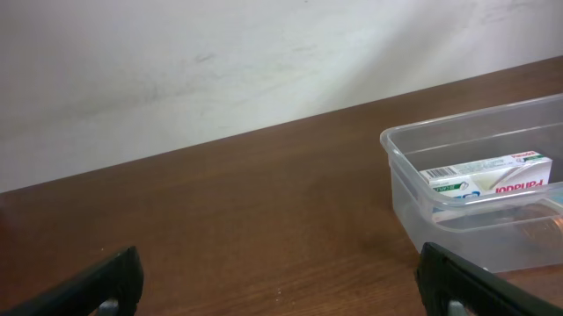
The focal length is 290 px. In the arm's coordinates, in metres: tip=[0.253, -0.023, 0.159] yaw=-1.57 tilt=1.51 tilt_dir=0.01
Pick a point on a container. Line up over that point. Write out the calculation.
Container: at (505, 233)
Where the gripper would land: below the picture
Error right in the picture: about 0.154 m
Error up in the picture: about 0.095 m
Picture right, in the arm's axes = (cos(yaw), sin(yaw)) = (cos(-1.57), sin(-1.57)) = (0.001, -1.000)
Picture up, in the arm's axes = (-sin(yaw), cos(yaw)) = (1.000, 0.001)
Move = error right * picture right + error up * picture up = 0.154 * (0.001, -1.000) + 0.095 * (1.000, 0.001) = (0.095, -0.154) m
Target = tip + move = (0.253, -0.023) + (0.095, -0.154) = (0.348, -0.177) m
Length of the move = sqrt(0.095^2 + (-0.154)^2) = 0.181 m
Lined up to begin with (within 0.02 m)? 0.181 >= 0.02, so no
